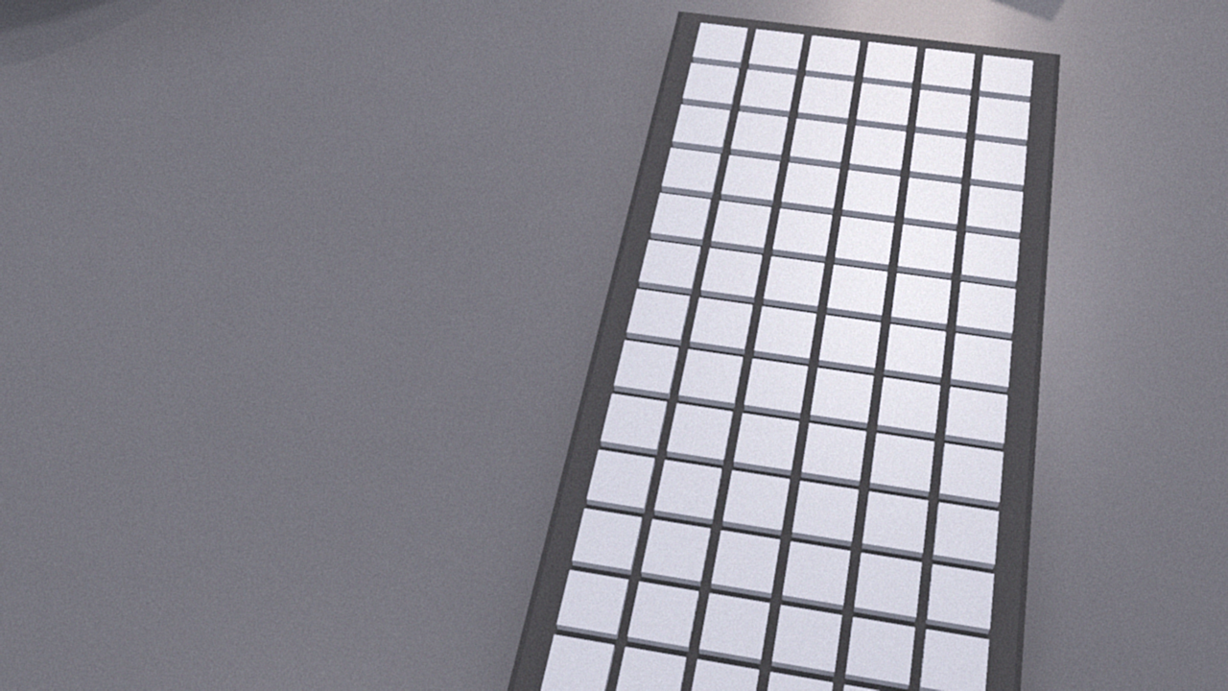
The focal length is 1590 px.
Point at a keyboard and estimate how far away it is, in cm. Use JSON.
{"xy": [811, 376], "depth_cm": 46.2}
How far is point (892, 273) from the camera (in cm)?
48.2
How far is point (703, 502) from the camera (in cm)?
43.7
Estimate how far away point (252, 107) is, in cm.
55.1
